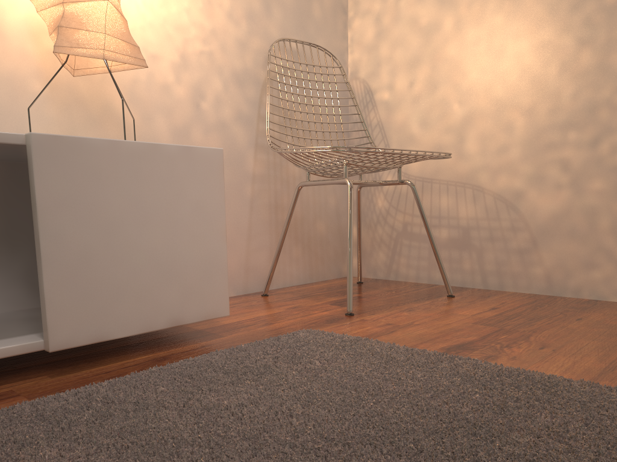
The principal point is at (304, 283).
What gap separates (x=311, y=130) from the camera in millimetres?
1893

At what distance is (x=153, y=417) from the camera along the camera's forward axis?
74 cm

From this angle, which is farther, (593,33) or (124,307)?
(593,33)

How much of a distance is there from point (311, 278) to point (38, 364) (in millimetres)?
1226

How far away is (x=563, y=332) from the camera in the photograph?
1.25 meters

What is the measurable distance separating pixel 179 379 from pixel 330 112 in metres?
1.55

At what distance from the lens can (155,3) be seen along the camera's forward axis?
1.55m

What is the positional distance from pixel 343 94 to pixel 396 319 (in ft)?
3.81

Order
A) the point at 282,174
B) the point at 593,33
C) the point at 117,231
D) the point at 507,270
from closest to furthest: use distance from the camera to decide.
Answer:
the point at 117,231 < the point at 593,33 < the point at 507,270 < the point at 282,174

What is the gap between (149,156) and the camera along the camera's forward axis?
3.54 ft

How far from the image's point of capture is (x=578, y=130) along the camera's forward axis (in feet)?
5.40

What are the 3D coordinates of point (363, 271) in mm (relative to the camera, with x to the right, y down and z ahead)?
(253, -47, 2277)

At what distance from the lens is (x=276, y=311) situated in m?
1.58

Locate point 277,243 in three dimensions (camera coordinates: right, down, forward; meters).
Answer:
(-0.10, -0.15, 1.99)

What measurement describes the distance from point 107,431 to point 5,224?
79 centimetres

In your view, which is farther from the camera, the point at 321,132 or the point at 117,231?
the point at 321,132

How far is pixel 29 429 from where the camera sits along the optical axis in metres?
0.70

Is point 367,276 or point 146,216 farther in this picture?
point 367,276

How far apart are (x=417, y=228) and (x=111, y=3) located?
1.32 metres

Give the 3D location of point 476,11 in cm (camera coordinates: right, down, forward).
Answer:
(59, -93, 182)

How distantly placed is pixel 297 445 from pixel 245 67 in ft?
4.96

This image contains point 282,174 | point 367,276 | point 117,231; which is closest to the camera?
point 117,231

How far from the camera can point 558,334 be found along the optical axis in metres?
1.24
